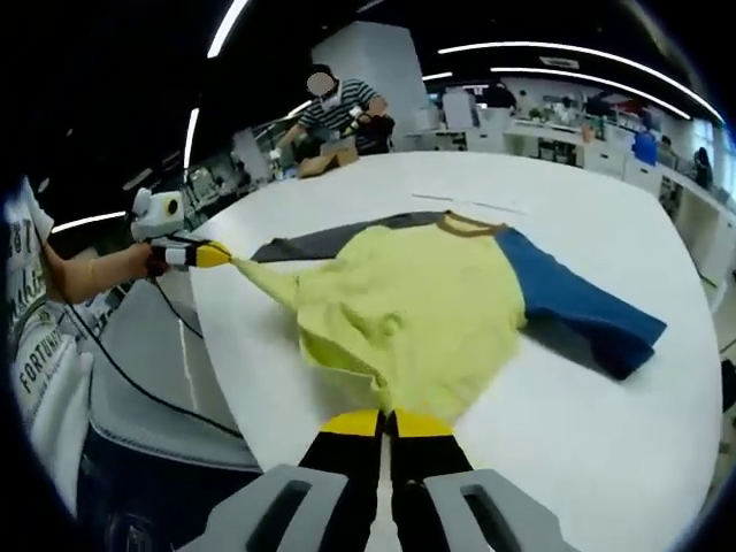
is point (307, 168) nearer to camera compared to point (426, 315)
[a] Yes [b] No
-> [b]
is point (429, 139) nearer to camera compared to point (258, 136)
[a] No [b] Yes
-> [b]
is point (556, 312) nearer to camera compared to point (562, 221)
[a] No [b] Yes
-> [b]
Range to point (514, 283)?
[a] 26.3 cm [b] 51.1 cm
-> [a]
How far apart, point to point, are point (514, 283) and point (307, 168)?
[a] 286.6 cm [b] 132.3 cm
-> [b]
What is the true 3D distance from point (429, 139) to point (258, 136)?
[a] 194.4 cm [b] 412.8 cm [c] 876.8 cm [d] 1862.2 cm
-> [b]
